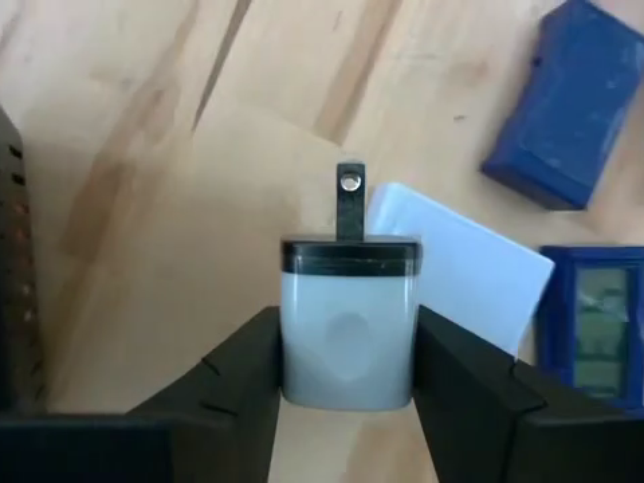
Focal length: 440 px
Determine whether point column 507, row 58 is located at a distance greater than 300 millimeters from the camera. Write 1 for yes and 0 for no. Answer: 0
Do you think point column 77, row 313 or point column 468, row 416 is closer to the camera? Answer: point column 468, row 416
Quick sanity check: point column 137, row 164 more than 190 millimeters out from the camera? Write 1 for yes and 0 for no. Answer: 0
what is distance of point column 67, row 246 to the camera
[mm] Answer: 123
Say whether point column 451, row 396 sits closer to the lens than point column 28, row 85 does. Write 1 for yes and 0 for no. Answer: 1
